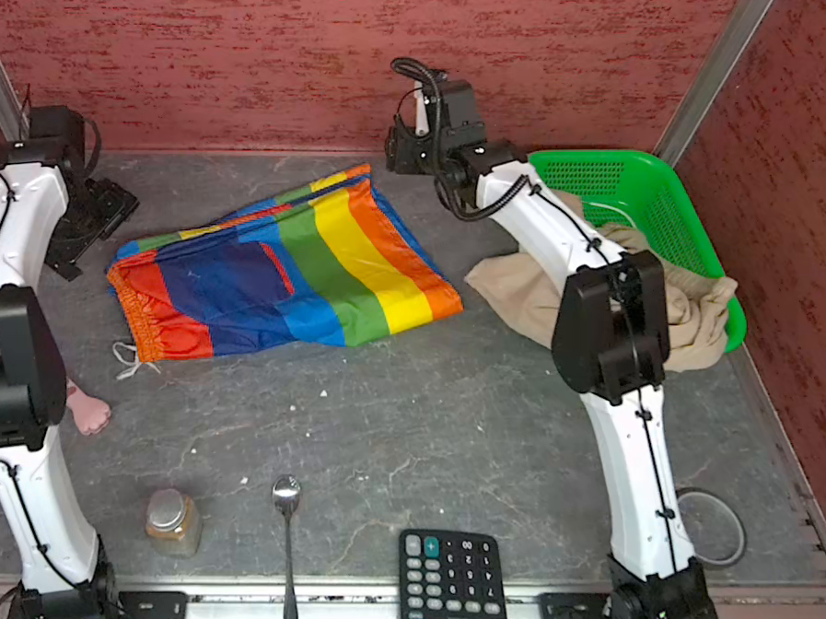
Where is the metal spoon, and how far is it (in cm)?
(288, 492), 84.4 cm
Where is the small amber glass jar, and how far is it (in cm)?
(174, 522), 72.3 cm
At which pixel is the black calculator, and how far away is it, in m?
(455, 601), 0.755 m
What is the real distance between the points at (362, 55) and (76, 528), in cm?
78.9
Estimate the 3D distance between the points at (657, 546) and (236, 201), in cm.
79.3
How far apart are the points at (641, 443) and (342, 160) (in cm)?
73.8
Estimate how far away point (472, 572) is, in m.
0.776
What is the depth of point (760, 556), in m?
0.813
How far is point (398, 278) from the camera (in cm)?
102.0
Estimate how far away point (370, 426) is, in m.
0.913
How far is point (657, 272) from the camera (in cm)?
62.0
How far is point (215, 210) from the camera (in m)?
1.160
